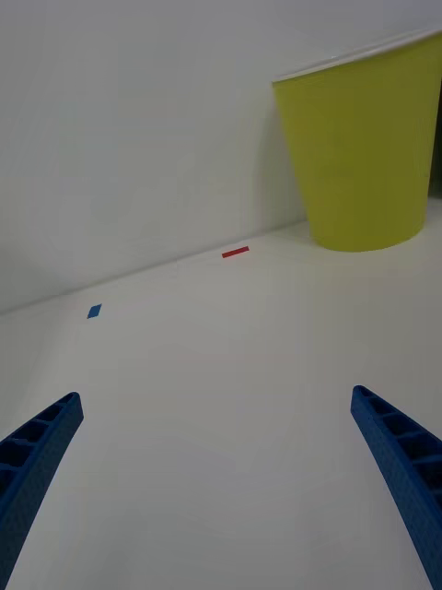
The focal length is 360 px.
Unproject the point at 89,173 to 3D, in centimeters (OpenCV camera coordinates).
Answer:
(-20.2, -19.2, 56.0)

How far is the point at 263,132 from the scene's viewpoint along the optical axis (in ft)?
1.812

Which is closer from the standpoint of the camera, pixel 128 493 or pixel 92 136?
pixel 128 493

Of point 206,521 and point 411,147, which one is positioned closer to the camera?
point 206,521

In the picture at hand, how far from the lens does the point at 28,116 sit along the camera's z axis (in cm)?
51.1

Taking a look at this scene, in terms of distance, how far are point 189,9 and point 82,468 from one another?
550 millimetres

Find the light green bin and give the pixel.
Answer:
(364, 156)

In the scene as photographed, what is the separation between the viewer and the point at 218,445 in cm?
28.9

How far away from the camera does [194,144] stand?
551mm

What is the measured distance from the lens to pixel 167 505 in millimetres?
255

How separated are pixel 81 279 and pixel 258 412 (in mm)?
469

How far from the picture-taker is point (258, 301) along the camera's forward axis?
0.462m

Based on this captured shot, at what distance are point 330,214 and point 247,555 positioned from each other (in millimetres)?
403

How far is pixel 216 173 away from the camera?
1.895 ft

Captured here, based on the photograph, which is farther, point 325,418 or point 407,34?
point 407,34

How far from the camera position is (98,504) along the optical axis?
0.271m

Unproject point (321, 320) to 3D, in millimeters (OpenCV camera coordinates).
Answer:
(112, 26, 395)

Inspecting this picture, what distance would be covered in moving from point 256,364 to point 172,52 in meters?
0.432
